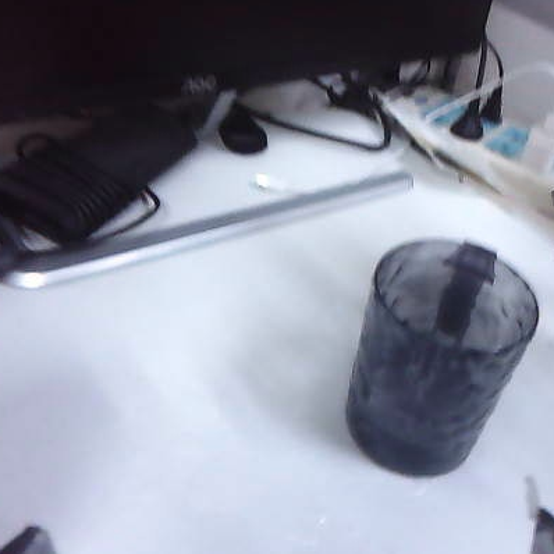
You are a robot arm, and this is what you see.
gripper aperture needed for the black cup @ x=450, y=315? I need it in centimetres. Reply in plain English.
It's about 6.7 centimeters across.
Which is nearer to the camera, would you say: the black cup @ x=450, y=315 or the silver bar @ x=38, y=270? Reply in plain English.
The black cup is nearer.
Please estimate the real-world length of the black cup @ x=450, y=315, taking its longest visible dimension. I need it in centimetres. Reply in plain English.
About 11.6 centimeters, I think.
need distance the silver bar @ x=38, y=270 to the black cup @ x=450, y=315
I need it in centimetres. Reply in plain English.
Around 24.3 centimeters.
